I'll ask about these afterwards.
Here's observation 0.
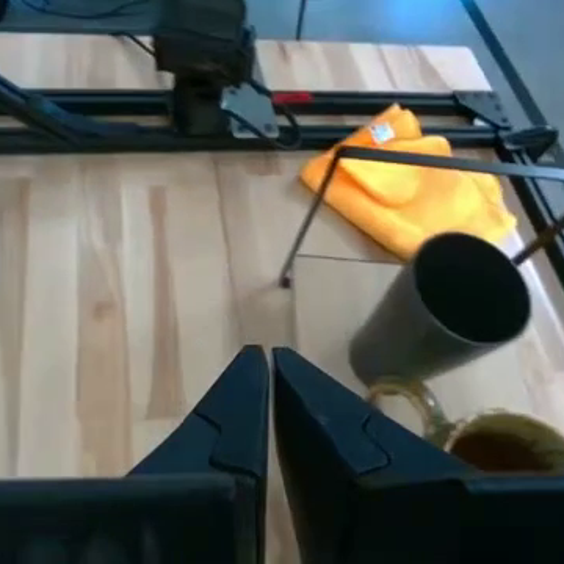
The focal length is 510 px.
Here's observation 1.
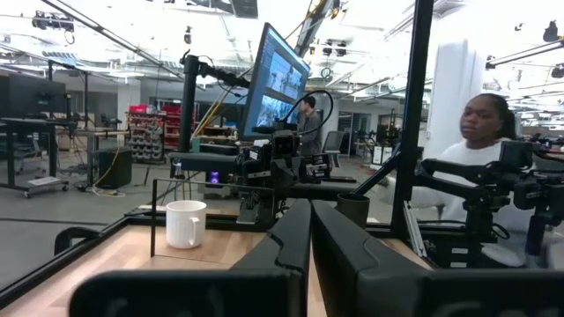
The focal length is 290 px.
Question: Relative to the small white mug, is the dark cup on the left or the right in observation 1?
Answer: right

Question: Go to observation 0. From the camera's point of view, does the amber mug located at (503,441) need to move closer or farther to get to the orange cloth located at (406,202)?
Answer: farther

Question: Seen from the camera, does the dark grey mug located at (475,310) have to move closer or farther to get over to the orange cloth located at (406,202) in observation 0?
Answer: farther

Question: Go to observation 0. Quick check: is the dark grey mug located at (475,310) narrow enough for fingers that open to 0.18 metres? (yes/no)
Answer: yes

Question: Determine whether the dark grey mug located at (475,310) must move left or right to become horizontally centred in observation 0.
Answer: left

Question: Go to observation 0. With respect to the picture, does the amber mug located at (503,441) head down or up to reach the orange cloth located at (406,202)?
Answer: up

